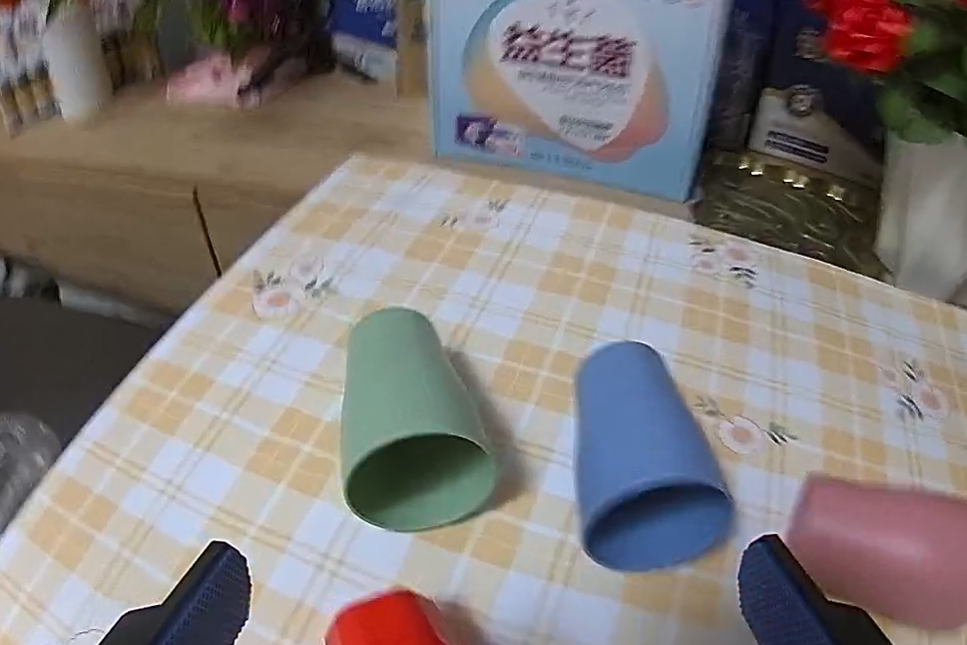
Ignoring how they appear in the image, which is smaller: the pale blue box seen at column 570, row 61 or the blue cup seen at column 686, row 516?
the blue cup
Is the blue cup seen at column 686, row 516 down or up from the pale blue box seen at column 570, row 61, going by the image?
down
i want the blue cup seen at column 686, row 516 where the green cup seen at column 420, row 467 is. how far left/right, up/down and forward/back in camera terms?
0.131 metres to the left, 0.023 metres up, 0.021 metres forward
